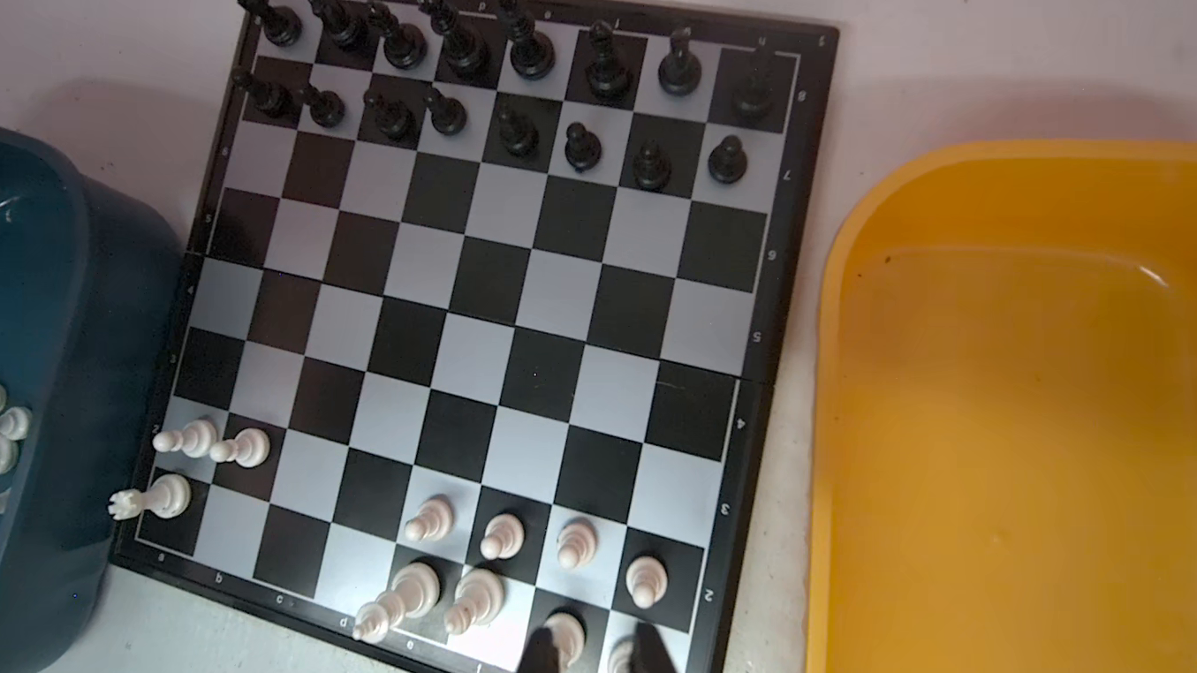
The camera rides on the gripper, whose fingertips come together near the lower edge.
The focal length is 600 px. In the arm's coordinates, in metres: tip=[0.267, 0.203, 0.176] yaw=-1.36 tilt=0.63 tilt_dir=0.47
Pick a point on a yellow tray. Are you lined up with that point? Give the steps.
Yellow tray: pixel (1100, 155)
Where the gripper would land, going straight down: (646, 505)
Error right in the picture ~ 0.143 m
Error up in the picture ~ 0.108 m
Picture right, in the arm's axes = (cos(yaw), sin(yaw)) = (cos(-1.36), sin(-1.36)) = (0.209, -0.978)
Picture up, in the arm's axes = (-sin(yaw), cos(yaw)) = (0.978, 0.209)
Move = error right * picture right + error up * picture up = 0.143 * (0.209, -0.978) + 0.108 * (0.978, 0.209) = (0.136, -0.117) m
Target = tip + move = (0.267, 0.203) + (0.136, -0.117) = (0.403, 0.086) m
Distance to move = sqrt(0.136**2 + (-0.117)**2) = 0.179 m
Lined up (within 0.02 m)? 0.179 >= 0.02, so no
